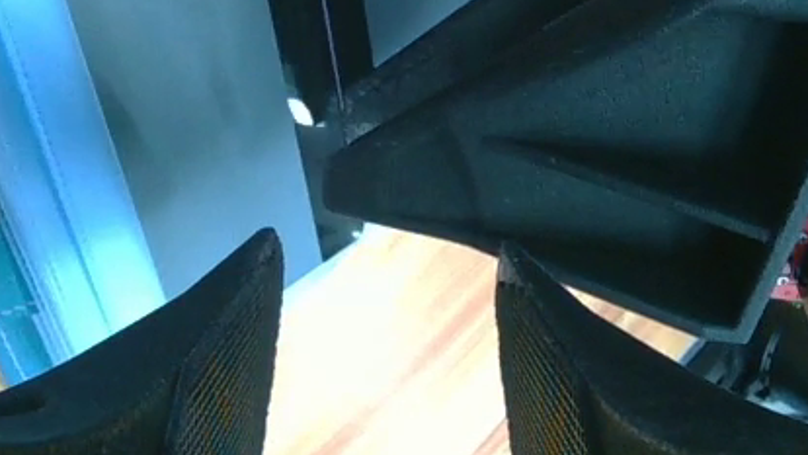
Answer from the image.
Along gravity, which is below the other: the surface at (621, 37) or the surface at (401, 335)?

the surface at (401, 335)

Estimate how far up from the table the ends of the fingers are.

5.5 centimetres

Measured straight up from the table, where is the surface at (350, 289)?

0.0 centimetres

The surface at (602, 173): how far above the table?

7.8 centimetres

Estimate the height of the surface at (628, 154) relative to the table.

7.9 centimetres

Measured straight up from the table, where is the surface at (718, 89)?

9.0 centimetres

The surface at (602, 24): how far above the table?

7.7 centimetres

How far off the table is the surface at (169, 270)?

1.6 centimetres

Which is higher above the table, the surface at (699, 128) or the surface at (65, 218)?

the surface at (699, 128)

